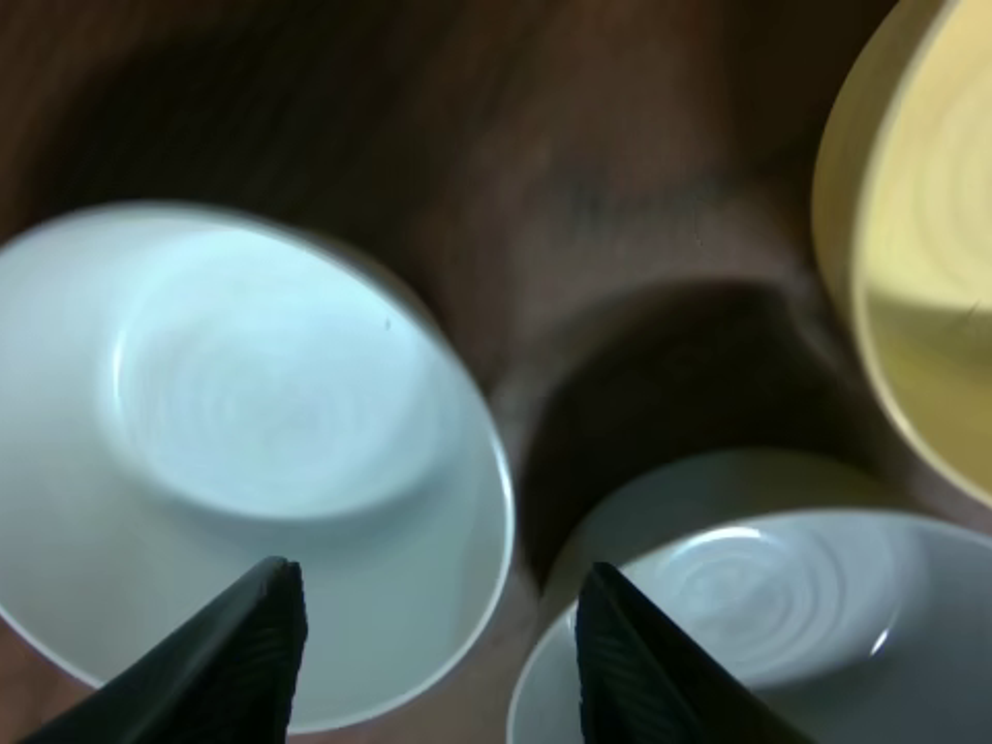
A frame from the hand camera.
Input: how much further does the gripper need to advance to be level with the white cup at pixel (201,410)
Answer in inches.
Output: About 3.3 in.
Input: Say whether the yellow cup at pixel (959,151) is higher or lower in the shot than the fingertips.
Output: Higher.
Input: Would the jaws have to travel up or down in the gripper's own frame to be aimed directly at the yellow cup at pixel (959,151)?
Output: Up.
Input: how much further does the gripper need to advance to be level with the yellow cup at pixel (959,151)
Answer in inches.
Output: About 2.7 in.
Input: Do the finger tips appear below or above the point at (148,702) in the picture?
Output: Above.
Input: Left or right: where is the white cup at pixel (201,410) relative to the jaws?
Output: Left.
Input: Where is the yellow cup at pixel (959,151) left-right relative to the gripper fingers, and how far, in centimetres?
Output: Right 10.6 cm.
